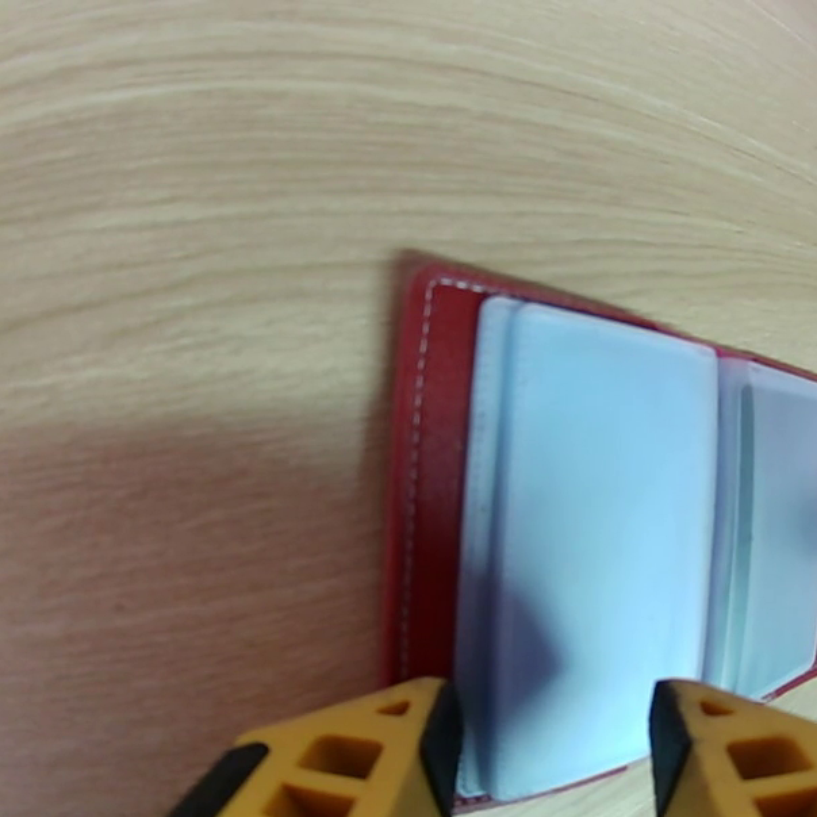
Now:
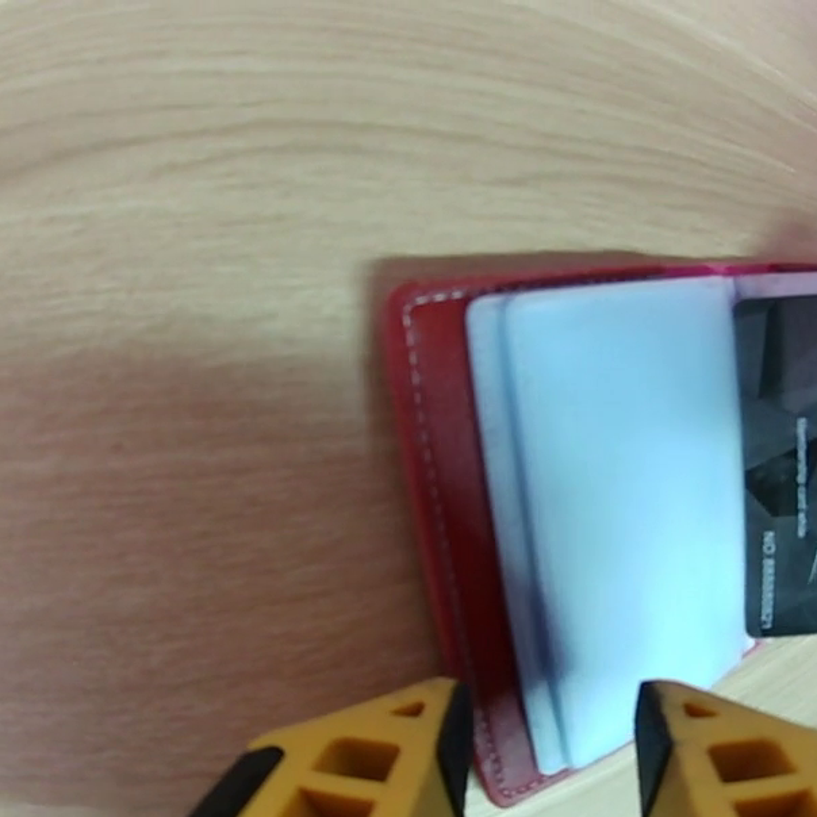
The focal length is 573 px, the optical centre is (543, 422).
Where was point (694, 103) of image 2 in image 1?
[644, 180]
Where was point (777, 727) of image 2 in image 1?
on the gripper
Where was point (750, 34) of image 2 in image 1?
[694, 91]
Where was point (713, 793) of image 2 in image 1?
on the gripper
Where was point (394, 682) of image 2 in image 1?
on the gripper
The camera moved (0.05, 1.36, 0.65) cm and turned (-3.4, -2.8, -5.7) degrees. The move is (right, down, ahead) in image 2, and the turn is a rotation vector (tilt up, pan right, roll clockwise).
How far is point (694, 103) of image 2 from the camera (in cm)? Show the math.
Match in image 1: (644, 180)
Lens distortion: too large to triangulate
Estimated depth ≈ 12.1 cm
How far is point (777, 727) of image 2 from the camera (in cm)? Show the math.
Match in image 1: it moves with the camera, so can't triangulate
Estimated depth ≈ 7.0 cm
